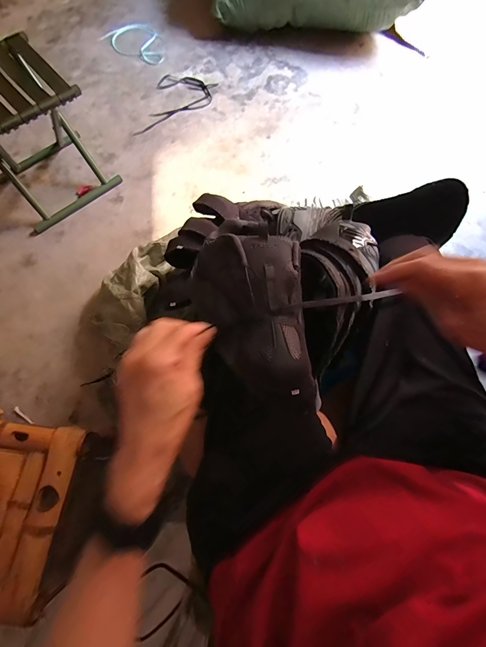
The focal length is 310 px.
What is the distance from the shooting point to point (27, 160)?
1005 mm

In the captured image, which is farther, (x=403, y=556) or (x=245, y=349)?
(x=245, y=349)

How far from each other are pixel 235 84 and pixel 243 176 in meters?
0.433

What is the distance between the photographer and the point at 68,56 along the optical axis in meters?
1.205

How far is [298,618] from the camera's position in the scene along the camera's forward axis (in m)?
0.233

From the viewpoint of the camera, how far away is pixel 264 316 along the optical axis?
1.194ft

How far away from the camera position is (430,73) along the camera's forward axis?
3.890 ft

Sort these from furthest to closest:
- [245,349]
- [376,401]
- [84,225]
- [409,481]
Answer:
[84,225], [376,401], [245,349], [409,481]

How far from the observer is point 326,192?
0.927m

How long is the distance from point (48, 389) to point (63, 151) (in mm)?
775

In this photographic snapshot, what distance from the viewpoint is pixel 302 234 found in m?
0.550

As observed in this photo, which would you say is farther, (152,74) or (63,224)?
(152,74)

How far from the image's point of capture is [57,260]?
922 mm

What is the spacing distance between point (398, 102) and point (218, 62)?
0.690 meters

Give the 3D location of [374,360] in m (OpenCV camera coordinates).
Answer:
(0.182, 0.051, 0.433)

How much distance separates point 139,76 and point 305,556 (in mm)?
1519

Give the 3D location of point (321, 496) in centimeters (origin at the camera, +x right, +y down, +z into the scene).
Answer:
(7.2, 15.9, 28.8)

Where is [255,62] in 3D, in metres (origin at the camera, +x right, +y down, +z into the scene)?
(0.049, -1.011, 1.210)

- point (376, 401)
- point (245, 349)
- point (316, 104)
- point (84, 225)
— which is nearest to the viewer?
point (245, 349)

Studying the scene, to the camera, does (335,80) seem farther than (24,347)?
Yes

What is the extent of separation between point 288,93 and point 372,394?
122.7 centimetres

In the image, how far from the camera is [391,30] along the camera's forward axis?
1.246m

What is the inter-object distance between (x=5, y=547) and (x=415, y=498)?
572mm
